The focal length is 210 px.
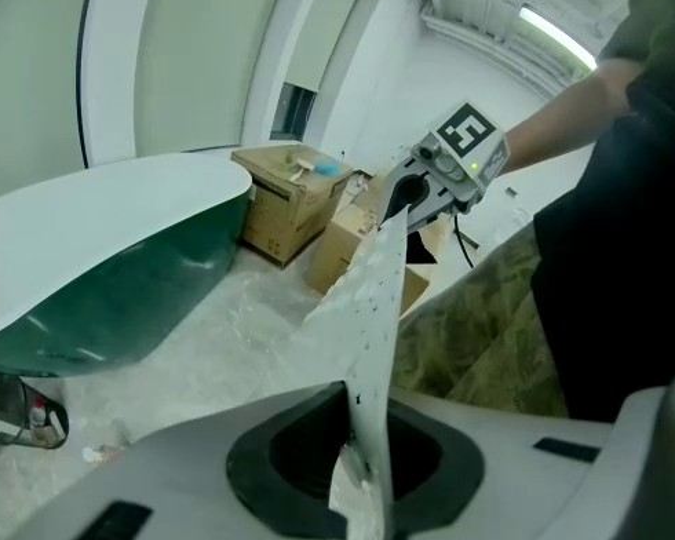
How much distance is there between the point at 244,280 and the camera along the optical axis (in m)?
1.138

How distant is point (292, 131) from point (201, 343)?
7.544 feet

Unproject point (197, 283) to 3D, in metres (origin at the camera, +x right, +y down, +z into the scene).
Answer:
(-0.610, 0.054, 0.817)

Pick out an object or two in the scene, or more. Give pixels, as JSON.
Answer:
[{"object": "mat", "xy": [375, 323]}]

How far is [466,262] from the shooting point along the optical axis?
102.18 inches

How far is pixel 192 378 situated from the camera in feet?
2.289

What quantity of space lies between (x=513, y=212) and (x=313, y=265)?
11.009 feet

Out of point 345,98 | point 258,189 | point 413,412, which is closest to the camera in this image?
point 413,412

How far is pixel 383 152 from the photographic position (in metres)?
2.866

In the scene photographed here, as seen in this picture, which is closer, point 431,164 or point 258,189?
point 431,164

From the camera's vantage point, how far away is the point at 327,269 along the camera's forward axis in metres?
1.144

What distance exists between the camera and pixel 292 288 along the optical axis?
1.227 m

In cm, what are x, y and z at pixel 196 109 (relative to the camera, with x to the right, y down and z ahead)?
(-86.4, -98.1, 95.7)

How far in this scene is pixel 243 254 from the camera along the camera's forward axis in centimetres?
127.5

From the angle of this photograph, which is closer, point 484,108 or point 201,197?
point 201,197

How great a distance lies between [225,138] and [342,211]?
1082mm

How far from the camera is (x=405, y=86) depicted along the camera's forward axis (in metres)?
2.254

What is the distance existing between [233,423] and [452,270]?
8.595 feet
